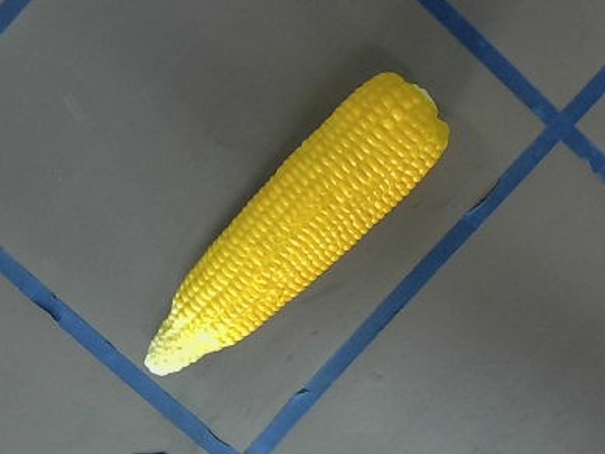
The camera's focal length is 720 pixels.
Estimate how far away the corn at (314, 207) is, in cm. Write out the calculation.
Actual span ≈ 18.3 cm
Edges: (152, 371), (426, 96)
Span in the image = sqrt((426 - 152)^2 + (371 - 96)^2) = 388 px
Depth = focal length * actual span / span in the image = 720 * 18.3 / 388 = 34.0 cm
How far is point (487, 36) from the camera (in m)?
0.359
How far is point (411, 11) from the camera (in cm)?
35.8
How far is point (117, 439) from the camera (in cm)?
37.2
